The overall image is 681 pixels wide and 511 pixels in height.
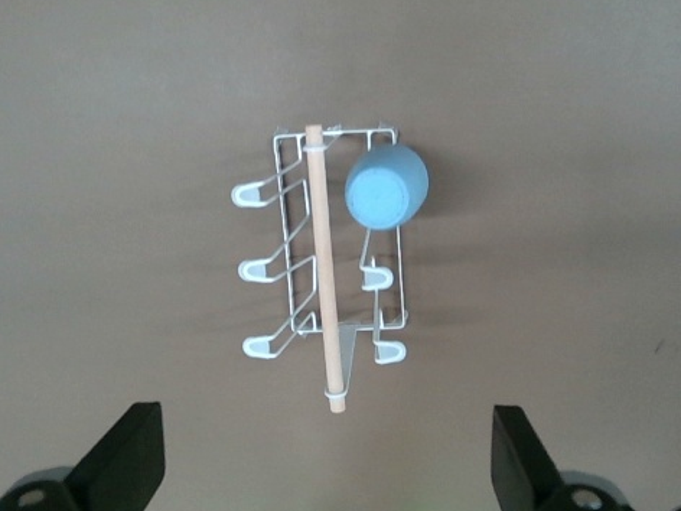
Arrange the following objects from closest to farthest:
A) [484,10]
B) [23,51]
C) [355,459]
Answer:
[484,10] < [23,51] < [355,459]

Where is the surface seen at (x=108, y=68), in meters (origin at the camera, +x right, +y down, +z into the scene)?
(-0.254, -0.206, 0.613)

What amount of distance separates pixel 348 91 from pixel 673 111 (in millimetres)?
346

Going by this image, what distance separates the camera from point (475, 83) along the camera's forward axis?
0.581 m

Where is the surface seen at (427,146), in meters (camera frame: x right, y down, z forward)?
(0.096, -0.119, 0.604)

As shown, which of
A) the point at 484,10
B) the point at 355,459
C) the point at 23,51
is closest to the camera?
the point at 484,10

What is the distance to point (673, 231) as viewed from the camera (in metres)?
0.603

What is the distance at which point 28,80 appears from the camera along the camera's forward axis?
624 millimetres

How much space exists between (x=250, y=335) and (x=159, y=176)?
21.4 cm

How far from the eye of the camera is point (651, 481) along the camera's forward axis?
0.687 m

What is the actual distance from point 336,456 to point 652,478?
1.287ft

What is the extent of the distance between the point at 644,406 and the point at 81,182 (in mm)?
713

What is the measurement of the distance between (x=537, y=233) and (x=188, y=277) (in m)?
0.407

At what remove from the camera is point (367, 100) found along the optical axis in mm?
596

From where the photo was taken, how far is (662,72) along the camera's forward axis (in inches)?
22.05

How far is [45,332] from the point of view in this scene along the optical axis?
0.706m

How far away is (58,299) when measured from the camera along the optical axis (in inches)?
27.26

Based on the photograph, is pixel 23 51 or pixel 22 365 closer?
pixel 23 51

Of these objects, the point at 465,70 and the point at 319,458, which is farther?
the point at 319,458

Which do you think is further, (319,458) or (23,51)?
(319,458)

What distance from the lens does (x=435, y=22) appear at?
56.8 centimetres

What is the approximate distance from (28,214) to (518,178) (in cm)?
56.7

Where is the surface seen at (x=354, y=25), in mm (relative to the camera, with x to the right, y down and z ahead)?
(15, -243, 577)
